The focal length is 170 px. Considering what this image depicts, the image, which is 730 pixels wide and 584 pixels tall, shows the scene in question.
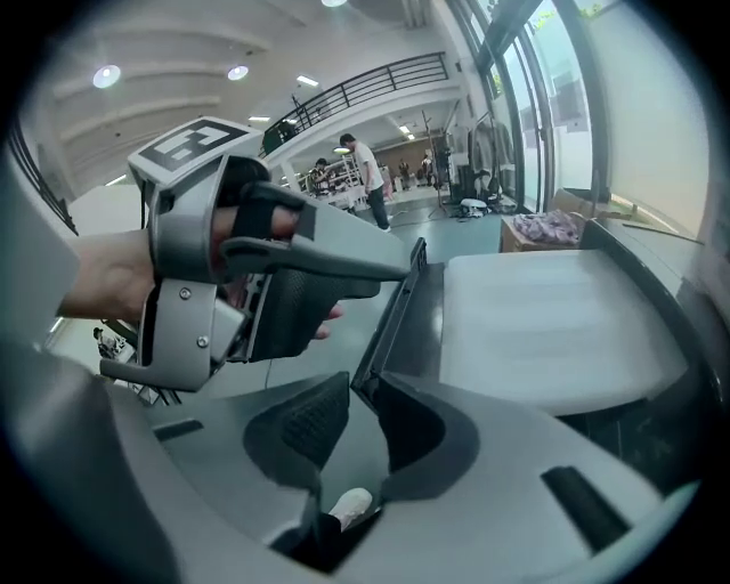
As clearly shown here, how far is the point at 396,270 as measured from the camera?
10.9 cm

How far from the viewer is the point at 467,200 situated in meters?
2.277

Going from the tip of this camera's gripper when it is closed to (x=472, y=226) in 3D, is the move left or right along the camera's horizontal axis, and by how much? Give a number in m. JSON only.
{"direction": "right", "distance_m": 1.463}

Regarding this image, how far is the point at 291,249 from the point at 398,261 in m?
0.066

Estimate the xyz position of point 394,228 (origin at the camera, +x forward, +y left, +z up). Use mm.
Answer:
(2847, -520, 1041)

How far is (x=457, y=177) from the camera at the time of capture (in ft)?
10.549

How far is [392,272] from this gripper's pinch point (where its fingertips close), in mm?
69

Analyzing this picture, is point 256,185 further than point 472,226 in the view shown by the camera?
No

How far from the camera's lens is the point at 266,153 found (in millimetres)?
4223

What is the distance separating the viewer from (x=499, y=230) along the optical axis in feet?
5.569

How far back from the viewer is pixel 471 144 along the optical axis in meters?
1.883

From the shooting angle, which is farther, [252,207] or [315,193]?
[315,193]

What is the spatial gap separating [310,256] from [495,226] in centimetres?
253.7

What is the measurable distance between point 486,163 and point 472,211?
2.465ft

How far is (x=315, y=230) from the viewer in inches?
3.57

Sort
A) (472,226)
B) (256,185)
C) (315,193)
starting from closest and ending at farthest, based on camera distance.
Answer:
(256,185) → (472,226) → (315,193)

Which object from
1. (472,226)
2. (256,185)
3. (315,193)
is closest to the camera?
(256,185)

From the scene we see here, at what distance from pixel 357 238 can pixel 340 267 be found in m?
0.020

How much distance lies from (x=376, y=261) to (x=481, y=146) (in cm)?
303.3

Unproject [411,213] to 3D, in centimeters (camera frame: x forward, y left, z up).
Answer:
(328.1, -96.6, 153.7)

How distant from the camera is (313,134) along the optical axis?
12.039ft

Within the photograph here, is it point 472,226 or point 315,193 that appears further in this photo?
point 315,193

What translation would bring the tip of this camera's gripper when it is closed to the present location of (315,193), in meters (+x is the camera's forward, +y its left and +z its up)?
(3.463, 1.104, 2.249)

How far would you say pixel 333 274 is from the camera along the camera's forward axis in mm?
101

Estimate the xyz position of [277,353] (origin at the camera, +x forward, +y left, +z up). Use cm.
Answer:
(12.5, 6.9, -5.1)

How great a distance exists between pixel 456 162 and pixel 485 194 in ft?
5.261

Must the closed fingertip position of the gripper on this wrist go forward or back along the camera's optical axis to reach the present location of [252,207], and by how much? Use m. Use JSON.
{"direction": "back", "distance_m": 0.020}
